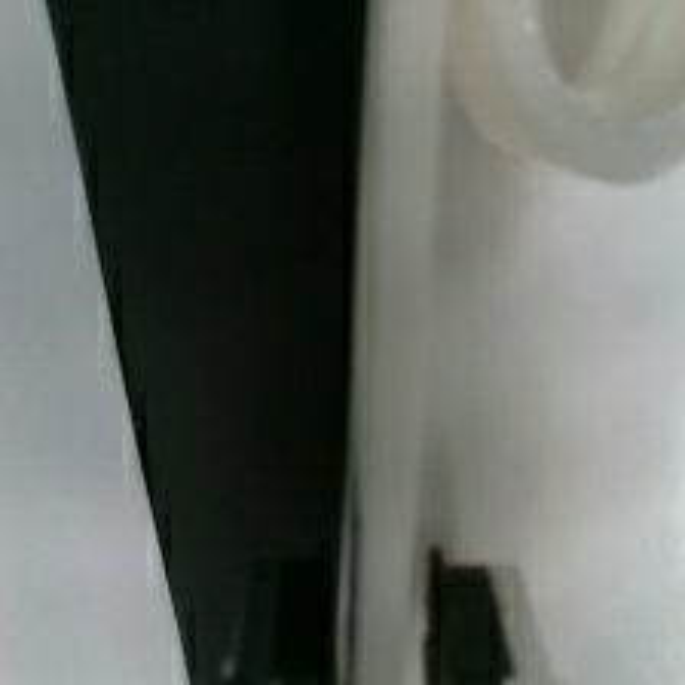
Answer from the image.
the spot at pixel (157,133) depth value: 9.3 centimeters
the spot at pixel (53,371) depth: 9.2 centimeters
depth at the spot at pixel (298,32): 9.6 centimeters
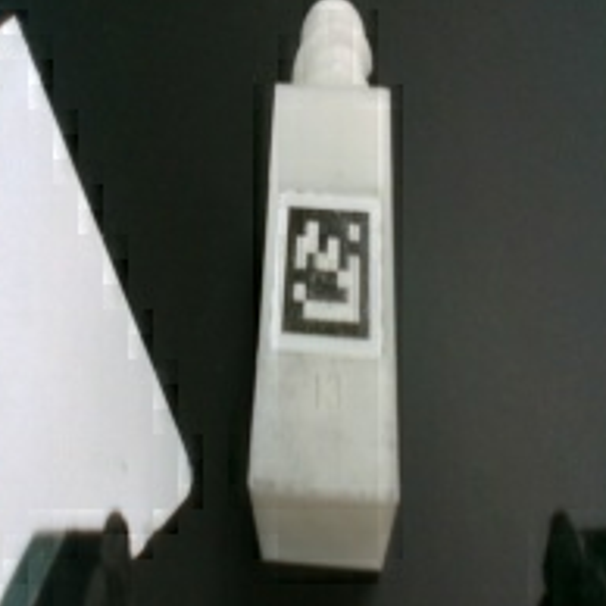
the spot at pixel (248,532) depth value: 12.7 centimeters
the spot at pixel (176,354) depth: 14.3 centimeters
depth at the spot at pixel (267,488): 9.9 centimeters
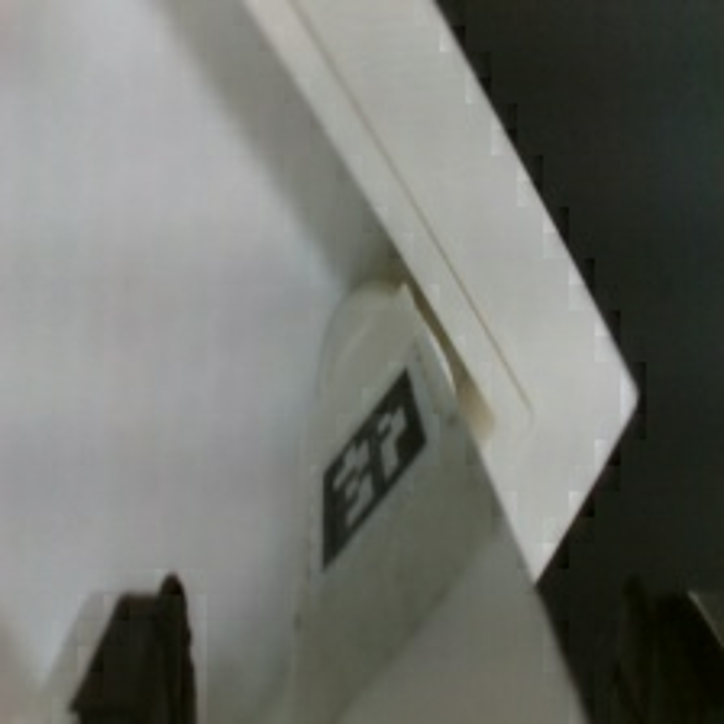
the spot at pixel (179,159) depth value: 13.7 centimeters
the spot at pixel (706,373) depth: 16.4 centimeters
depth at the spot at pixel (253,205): 14.0 centimeters
